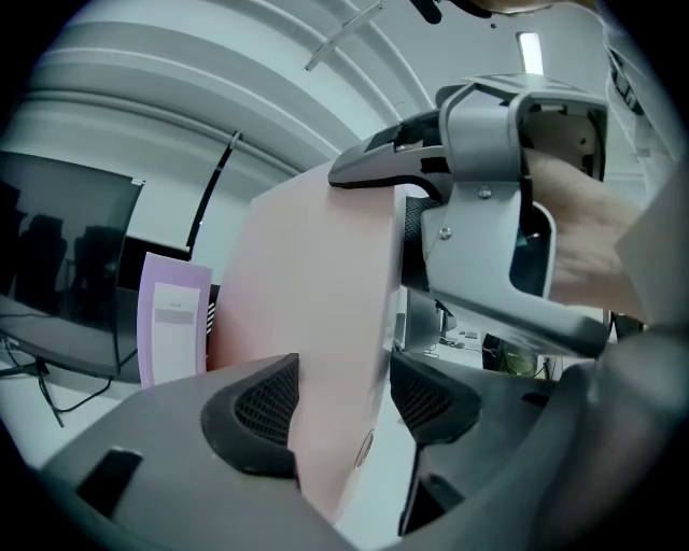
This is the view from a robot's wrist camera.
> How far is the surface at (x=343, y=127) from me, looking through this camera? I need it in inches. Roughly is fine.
29
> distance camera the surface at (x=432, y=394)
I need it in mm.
52
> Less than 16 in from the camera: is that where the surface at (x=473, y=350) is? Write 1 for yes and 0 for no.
0
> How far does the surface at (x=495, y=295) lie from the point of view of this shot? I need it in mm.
34
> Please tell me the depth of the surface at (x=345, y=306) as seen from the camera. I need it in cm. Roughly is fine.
9
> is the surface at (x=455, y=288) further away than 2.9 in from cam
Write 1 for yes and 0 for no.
0
